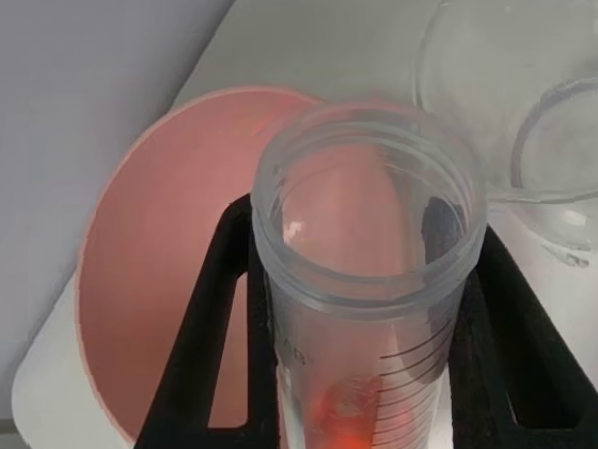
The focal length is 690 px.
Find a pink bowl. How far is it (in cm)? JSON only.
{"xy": [185, 173], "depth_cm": 30.4}
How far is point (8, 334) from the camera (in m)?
0.391
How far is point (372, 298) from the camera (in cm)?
9.5
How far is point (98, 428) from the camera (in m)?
0.374
